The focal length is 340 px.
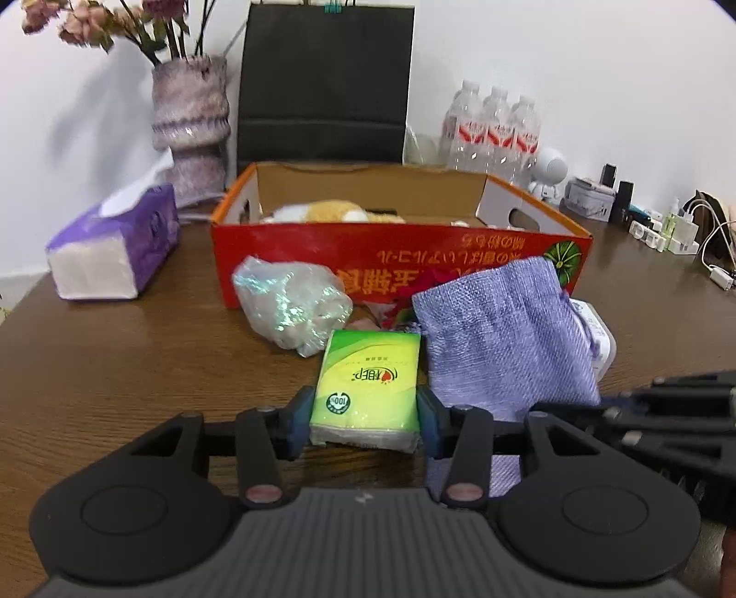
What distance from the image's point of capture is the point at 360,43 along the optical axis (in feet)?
1.307

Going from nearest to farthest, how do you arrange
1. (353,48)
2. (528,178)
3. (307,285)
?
(307,285) < (353,48) < (528,178)

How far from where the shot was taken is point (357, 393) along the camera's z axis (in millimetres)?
157

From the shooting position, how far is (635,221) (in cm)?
60.3

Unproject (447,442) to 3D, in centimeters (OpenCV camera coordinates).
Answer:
(2.5, 4.1, 9.9)

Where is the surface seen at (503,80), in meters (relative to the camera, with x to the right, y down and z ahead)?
(0.276, -0.457, 0.537)

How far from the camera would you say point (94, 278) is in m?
0.234

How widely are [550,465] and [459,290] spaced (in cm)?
14.2

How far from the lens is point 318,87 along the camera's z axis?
430mm

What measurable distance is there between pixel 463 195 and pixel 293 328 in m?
0.373

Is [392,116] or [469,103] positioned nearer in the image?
[392,116]

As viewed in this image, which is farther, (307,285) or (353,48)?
(353,48)

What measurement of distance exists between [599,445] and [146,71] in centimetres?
76.1

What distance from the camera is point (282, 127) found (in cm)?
45.2

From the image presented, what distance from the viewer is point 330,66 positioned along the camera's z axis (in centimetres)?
41.5

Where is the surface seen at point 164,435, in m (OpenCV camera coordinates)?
(-0.056, 0.035, 0.079)

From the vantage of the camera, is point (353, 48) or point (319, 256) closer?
point (319, 256)

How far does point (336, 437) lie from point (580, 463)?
109 millimetres

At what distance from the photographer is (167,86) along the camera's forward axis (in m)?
0.367

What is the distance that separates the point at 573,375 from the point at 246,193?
13.27 inches

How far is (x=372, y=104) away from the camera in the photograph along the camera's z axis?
45.0cm

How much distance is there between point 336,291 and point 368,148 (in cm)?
36.5

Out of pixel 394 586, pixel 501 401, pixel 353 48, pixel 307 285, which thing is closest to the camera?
pixel 394 586
